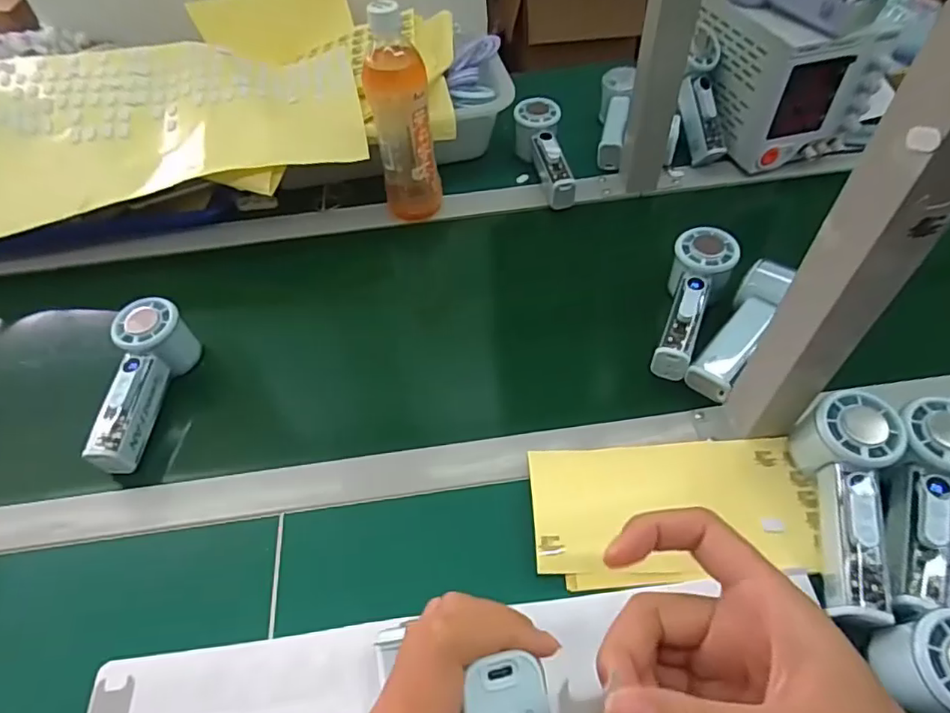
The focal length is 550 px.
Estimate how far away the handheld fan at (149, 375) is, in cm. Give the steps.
Opposite edges: (176, 306), (86, 461)
Actual size ~ 15.9 cm
Apparent size = sqrt((176 - 86)**2 + (461 - 306)**2) = 179 px
Depth = focal length * actual size / apparent size = 550 * 15.9 / 179 = 48.9 cm
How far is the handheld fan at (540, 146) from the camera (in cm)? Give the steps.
Opposite edges: (531, 97), (553, 209)
Actual size ~ 13.9 cm
Apparent size = sqrt((553 - 531)**2 + (209 - 97)**2) = 114 px
Depth = focal length * actual size / apparent size = 550 * 13.9 / 114 = 67.1 cm
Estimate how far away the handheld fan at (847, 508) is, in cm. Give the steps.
Opposite edges: (854, 389), (838, 618)
Actual size ~ 16.3 cm
Apparent size = sqrt((854 - 838)**2 + (618 - 389)**2) = 230 px
Depth = focal length * actual size / apparent size = 550 * 16.3 / 230 = 39.0 cm
